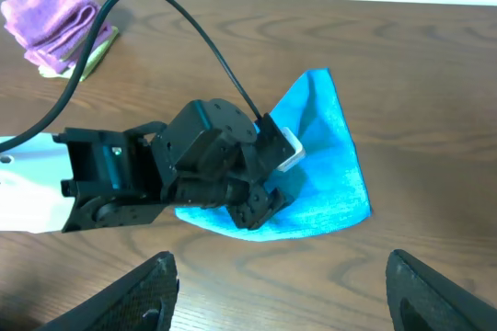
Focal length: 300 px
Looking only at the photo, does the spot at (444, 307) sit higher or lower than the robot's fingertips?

lower

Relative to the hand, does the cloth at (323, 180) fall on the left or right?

right

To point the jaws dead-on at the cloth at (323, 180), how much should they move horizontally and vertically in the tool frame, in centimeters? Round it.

right by 7 cm, down by 15 cm

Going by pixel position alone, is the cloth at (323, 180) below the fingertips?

no

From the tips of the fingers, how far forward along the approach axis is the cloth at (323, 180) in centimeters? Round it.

34 cm

